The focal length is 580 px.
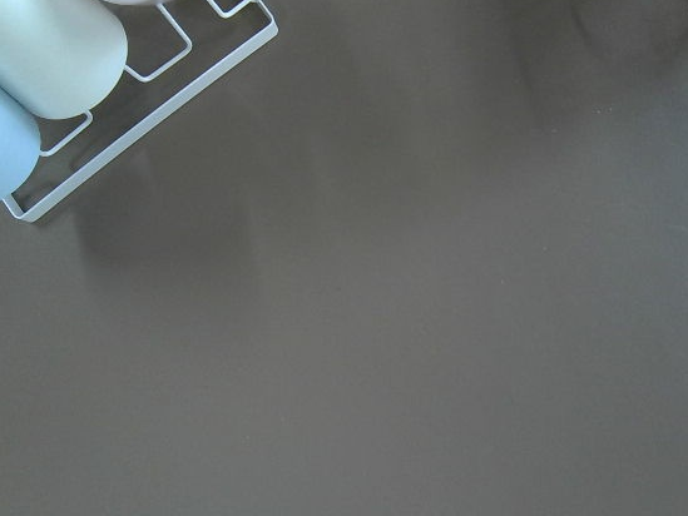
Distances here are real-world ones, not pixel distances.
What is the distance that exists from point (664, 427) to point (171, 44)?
423mm

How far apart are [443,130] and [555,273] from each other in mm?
122

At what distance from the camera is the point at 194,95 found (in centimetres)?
42.2

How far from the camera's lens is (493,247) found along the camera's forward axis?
387mm

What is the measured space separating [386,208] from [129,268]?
185mm

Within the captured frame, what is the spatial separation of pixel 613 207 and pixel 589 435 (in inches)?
5.84

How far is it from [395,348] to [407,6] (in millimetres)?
239

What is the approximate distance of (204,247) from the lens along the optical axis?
1.338 ft

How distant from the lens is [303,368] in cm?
39.0

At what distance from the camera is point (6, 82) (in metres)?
0.308

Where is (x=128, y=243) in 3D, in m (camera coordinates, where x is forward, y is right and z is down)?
(0.414, -0.152, -0.010)

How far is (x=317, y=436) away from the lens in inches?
15.10

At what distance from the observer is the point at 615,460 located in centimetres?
36.2

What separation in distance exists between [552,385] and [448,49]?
0.237 metres

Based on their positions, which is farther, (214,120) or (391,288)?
(214,120)

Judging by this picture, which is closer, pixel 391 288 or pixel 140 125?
pixel 391 288

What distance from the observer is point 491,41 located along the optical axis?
0.404 m

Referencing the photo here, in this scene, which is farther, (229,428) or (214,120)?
(214,120)

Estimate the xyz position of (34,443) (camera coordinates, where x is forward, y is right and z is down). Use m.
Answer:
(0.403, -0.214, 0.129)

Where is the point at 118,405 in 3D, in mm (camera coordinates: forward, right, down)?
(400, -155, 101)

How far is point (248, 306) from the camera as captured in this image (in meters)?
0.399
